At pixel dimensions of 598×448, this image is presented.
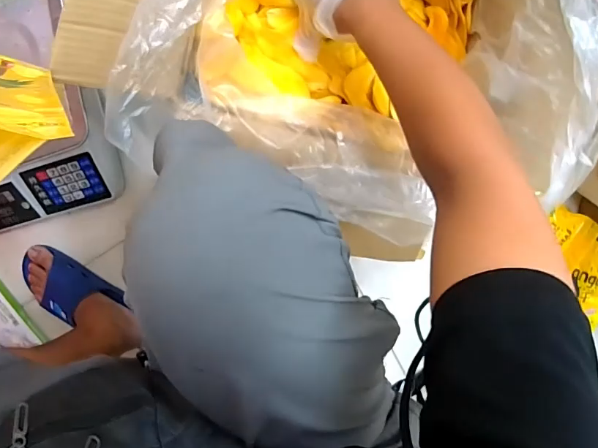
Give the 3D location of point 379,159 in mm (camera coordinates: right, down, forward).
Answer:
(90, -72, 500)

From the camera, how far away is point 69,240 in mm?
616

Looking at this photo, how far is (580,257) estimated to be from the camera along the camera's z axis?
0.724m

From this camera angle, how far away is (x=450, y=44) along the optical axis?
1.821 feet

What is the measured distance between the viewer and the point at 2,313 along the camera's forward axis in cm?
61.0

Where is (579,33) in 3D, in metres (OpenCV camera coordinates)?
(0.225, -0.152, 0.288)

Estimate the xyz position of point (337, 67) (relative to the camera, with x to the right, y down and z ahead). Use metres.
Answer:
(0.046, -0.189, 0.524)

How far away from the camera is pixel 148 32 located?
0.352 metres

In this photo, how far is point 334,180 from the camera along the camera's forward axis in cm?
48.4

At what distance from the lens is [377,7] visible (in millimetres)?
379

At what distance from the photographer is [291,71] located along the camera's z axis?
1.699 ft

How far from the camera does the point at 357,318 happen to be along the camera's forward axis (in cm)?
30.1
